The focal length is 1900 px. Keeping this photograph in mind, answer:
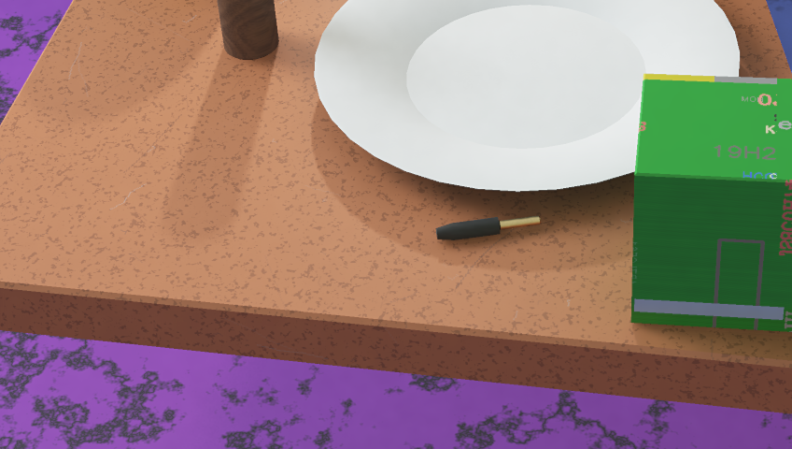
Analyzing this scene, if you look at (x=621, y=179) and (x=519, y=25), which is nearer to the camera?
(x=621, y=179)

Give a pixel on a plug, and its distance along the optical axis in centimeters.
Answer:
[482, 227], 80.0 centimeters

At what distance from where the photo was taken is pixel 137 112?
34.89 inches

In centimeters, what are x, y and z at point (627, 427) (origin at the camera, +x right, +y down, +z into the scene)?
(21.2, 18.7, 174.2)

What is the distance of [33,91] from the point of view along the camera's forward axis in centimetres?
90.4

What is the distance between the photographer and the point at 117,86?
90.3 centimetres

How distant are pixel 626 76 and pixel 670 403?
0.93 meters

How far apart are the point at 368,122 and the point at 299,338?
0.12m

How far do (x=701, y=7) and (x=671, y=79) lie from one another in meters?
0.16

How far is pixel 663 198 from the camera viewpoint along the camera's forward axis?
71.4 centimetres

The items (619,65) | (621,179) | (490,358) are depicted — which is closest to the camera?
(490,358)

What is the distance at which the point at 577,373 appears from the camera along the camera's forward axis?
76.5 centimetres

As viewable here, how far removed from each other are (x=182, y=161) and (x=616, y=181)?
19.5 cm

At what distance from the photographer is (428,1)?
3.024ft

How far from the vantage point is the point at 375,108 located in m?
0.86

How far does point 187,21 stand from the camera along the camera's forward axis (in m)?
0.94

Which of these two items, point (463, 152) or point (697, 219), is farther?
point (463, 152)

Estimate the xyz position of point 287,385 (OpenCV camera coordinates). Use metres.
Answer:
(-0.104, 0.154, 1.811)
